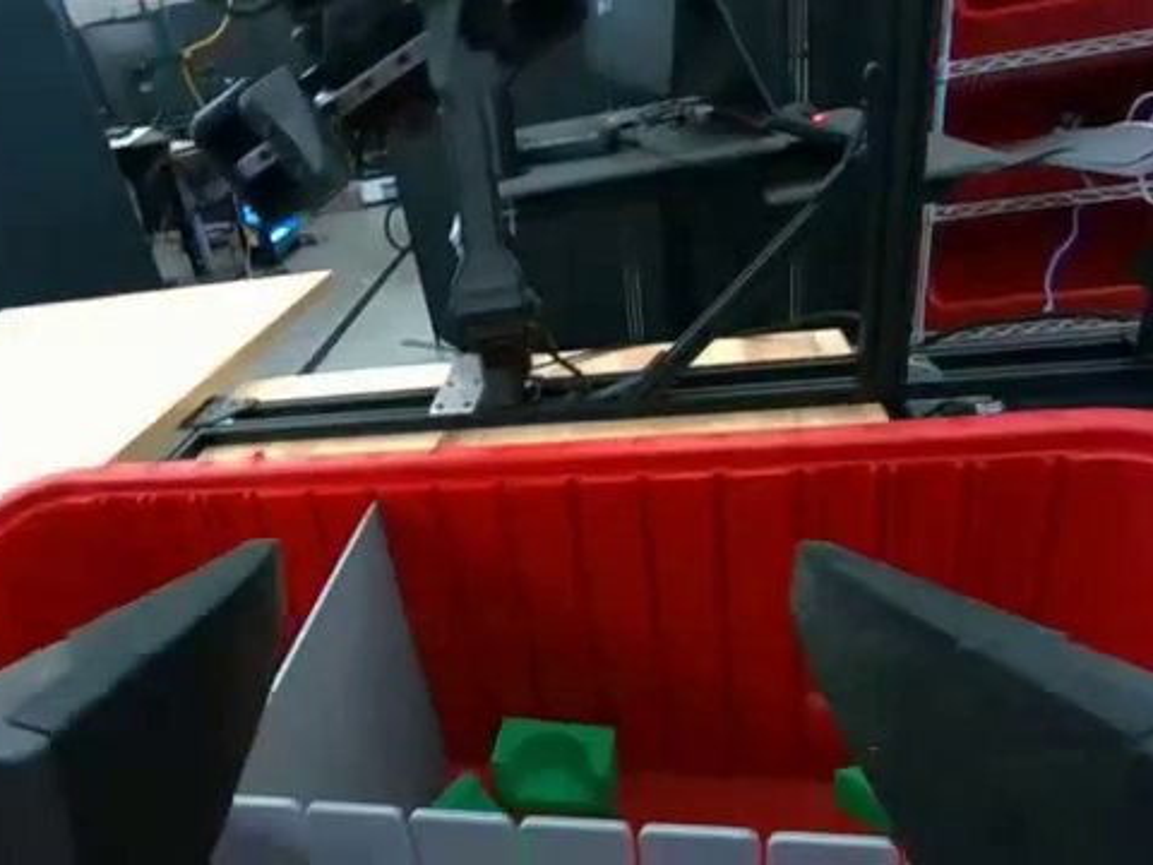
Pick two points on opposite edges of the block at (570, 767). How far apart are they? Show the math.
True span: about 6.2 cm
Edge pixels: (493, 767), (616, 767)
Span in the image = 616 - 493 = 123 px
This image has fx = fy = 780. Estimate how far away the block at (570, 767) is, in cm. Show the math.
Distance = focal length * true span / span in the image = 780 * 6.2 / 123 = 39.3 cm
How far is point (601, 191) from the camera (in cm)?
123.5
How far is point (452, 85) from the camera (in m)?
0.358
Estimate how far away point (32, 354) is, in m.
1.210
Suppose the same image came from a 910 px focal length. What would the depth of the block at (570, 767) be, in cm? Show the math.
Distance = focal length * true span / span in the image = 910 * 6.2 / 123 = 45.9 cm
